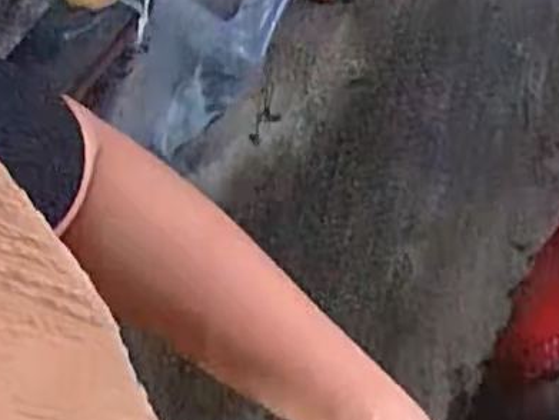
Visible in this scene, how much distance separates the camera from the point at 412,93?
1684 mm

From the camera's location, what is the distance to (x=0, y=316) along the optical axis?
0.881 ft

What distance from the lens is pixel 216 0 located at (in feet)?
3.47

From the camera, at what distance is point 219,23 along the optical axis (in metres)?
0.97

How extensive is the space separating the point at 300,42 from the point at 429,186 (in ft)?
1.23

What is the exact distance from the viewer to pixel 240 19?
3.262 feet

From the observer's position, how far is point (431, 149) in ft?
5.52

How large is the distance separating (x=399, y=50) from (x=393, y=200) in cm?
29.8

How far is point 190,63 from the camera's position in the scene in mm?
1082

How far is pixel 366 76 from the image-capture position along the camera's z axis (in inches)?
66.14

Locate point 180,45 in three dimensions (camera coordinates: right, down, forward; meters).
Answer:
(-0.121, -0.204, 1.033)

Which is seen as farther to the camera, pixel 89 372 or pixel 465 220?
pixel 465 220

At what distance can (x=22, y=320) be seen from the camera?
27.7cm

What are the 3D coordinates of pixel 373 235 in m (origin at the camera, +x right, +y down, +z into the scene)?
(0.178, 0.047, 1.648)

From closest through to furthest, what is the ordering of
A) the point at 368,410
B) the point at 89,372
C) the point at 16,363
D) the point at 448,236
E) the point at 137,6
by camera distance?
the point at 16,363 < the point at 89,372 < the point at 368,410 < the point at 137,6 < the point at 448,236

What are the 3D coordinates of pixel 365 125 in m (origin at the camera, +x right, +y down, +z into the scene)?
(0.166, -0.167, 1.676)

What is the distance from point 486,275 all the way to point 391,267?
17.2cm

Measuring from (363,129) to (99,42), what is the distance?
84.8 cm

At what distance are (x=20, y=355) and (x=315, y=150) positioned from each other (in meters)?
1.39

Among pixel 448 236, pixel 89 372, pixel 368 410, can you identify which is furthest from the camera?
pixel 448 236

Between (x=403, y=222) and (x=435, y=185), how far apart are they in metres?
0.10

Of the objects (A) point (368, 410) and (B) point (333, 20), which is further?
(B) point (333, 20)
